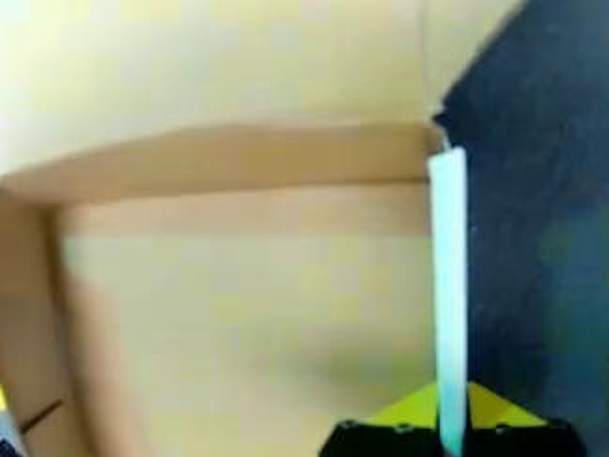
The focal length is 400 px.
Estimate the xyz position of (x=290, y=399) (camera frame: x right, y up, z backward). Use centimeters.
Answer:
(-0.8, -5.5, -12.3)

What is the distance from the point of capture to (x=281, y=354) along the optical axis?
0.123 meters

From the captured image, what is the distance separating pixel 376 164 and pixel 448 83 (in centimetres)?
3.0

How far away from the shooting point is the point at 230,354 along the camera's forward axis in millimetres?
131

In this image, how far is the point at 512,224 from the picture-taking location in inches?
3.63

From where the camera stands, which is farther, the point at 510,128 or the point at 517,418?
the point at 510,128

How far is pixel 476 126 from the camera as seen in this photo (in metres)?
0.095

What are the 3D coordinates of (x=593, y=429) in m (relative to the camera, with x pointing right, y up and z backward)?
(0.081, -0.063, -0.083)

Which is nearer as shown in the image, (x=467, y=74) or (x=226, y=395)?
(x=467, y=74)

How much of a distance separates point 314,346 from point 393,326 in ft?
0.085

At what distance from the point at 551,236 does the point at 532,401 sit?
49mm

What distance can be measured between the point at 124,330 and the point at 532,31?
18.3 cm

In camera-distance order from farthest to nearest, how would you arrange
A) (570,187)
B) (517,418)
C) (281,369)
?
(281,369), (570,187), (517,418)

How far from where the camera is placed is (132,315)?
0.150 meters

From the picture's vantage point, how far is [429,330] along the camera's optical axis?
0.359ft

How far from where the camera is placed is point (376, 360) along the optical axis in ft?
0.363

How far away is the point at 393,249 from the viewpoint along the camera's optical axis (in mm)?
108

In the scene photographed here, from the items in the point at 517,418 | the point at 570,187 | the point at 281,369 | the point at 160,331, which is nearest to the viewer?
the point at 517,418

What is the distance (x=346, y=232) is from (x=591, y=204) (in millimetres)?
69

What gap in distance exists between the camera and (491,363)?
3.76 inches

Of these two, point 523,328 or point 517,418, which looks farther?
point 523,328

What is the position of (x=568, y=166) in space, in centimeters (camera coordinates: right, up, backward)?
(6.8, 1.7, -8.6)

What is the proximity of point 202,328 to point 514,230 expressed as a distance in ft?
0.351
